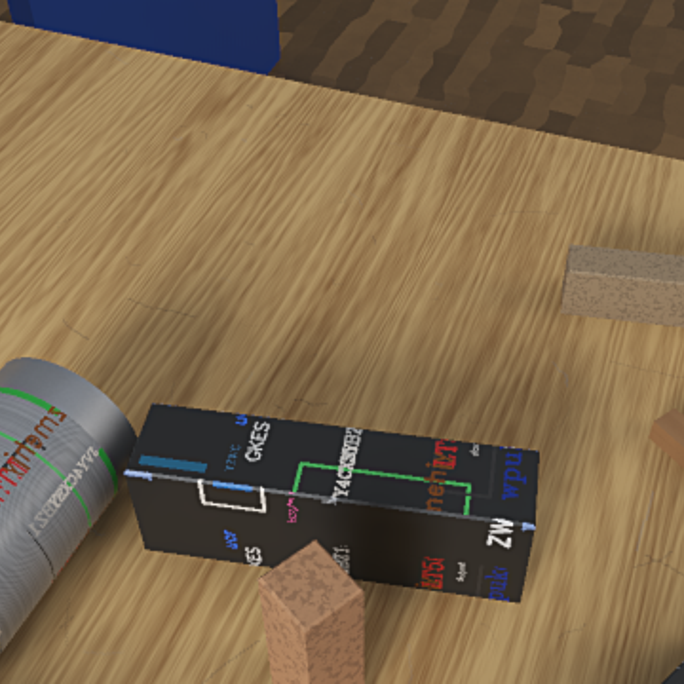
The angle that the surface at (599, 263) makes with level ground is 1 degree.
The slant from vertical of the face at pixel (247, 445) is 90 degrees.
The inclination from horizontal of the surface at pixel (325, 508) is 88 degrees.
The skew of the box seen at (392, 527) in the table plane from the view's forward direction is 79 degrees.
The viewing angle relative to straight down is 44 degrees.
